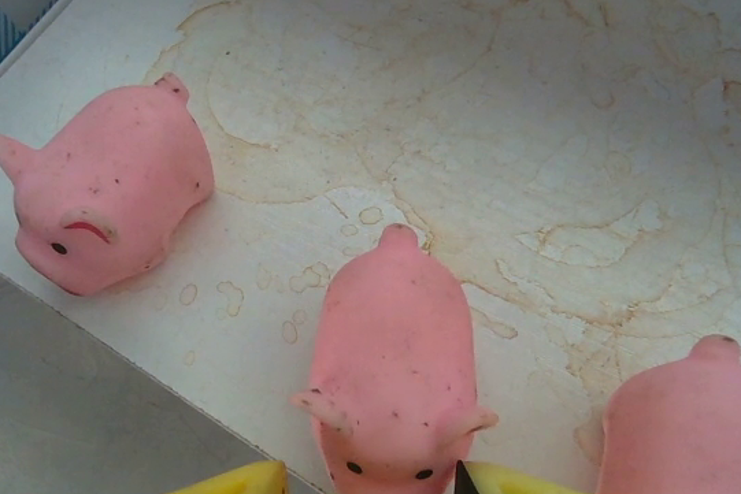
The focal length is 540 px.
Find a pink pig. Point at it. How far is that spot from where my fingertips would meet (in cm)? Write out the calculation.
Where the fingertips would meet: pixel (372, 489), depth: about 9.3 cm
Pink pig: pixel (103, 196), depth: about 10.4 cm
Forward = object depth - fingertip depth = 10.4 - 9.3 = 1.1 cm
Right of the fingertips: about -5.2 cm
Down from the fingertips: about -5.3 cm
Straight-line distance = sqrt(forward^2 + right^2 + down^2) = sqrt(1.1^2 + (-5.2)^2 + (-5.3)^2) = 7.5 cm
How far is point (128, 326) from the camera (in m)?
0.12
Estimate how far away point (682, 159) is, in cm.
12.3
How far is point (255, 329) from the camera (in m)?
0.12
